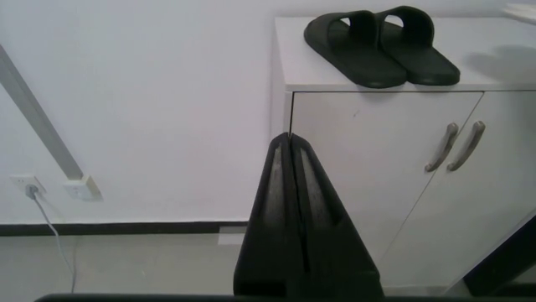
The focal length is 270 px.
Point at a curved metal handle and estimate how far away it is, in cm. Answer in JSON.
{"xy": [479, 126], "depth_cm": 33.5}
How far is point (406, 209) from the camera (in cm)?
45.8
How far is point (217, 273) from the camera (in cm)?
81.3
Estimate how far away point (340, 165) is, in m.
0.37
